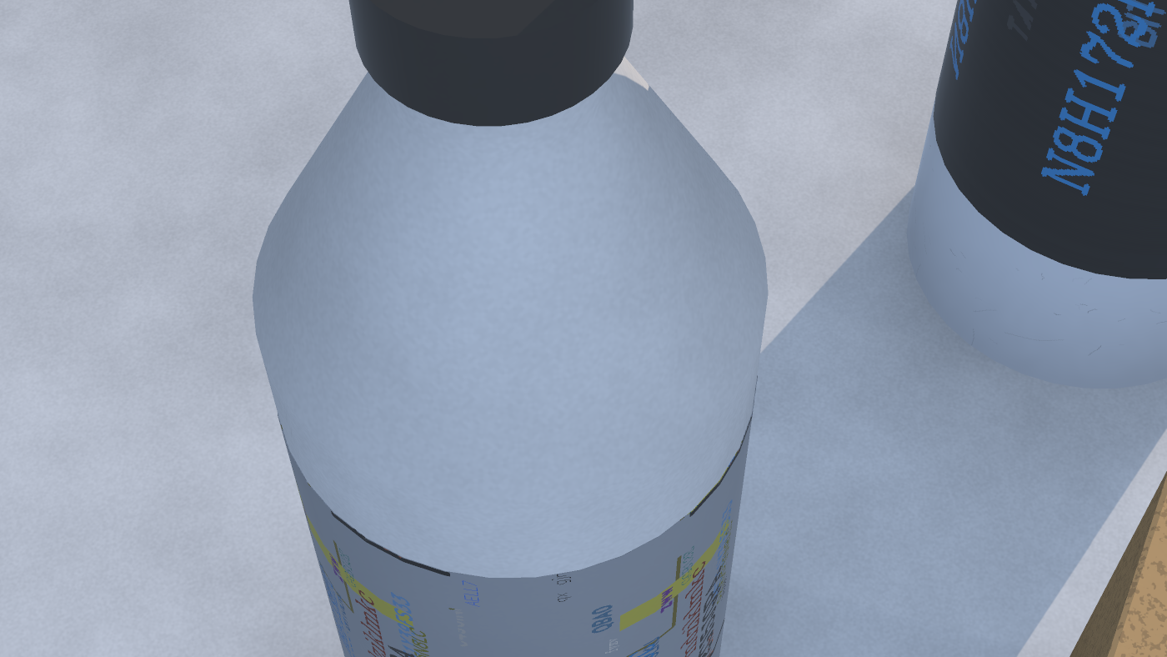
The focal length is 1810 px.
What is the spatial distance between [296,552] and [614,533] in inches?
6.03

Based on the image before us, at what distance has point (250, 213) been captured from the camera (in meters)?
0.415

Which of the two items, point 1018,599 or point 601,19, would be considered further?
point 1018,599

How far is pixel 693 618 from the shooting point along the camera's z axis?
269 mm

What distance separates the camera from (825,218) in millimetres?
413

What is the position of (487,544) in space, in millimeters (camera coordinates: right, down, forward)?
(-12, 27, 224)

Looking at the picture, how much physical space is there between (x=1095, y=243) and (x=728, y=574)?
0.376 ft

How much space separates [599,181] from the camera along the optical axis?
20.0 cm

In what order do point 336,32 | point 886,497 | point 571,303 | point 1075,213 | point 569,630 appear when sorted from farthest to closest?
point 336,32 > point 886,497 > point 1075,213 > point 569,630 > point 571,303

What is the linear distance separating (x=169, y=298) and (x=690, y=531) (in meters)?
0.195

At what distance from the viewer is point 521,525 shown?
220 millimetres

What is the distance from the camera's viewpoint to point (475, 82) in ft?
0.593

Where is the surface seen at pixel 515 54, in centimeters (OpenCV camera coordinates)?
(-0.7, -2.7, 17.8)

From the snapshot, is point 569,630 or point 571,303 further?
point 569,630

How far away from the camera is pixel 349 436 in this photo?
21.7 cm

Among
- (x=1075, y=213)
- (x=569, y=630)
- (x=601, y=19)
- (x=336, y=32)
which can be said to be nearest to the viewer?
(x=601, y=19)

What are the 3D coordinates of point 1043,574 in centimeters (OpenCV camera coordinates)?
(9.2, 4.9, 36.2)

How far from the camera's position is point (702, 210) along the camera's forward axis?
0.217 meters

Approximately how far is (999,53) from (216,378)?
176mm

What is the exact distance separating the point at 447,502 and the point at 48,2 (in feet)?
0.927

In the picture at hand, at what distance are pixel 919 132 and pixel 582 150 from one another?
245mm

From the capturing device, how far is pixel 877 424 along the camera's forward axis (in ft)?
1.253

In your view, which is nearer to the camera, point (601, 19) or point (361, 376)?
point (601, 19)
